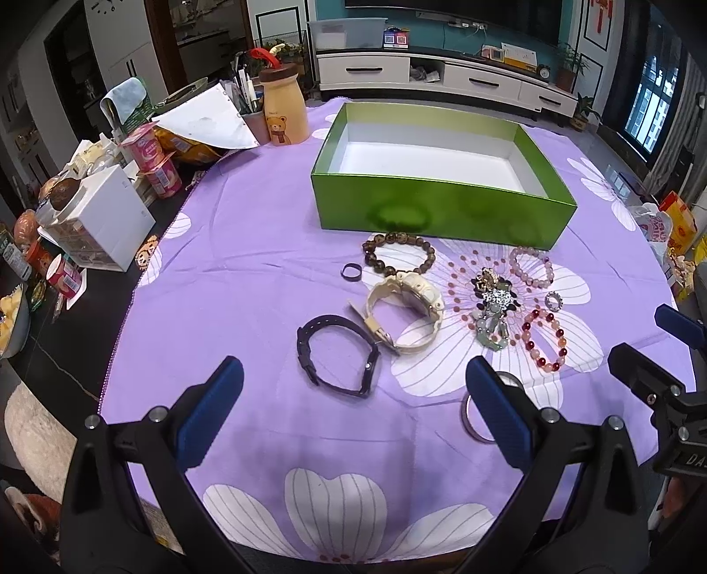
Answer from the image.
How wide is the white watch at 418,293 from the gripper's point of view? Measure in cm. Something like 6.0 centimetres.
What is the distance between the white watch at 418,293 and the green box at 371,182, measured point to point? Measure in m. That's roughly 0.107 metres.
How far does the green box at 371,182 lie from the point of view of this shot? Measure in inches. About 9.1 inches from the camera.
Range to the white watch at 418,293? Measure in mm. I'd say 201 millimetres.
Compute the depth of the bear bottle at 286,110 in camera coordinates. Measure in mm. 361 millimetres or so.
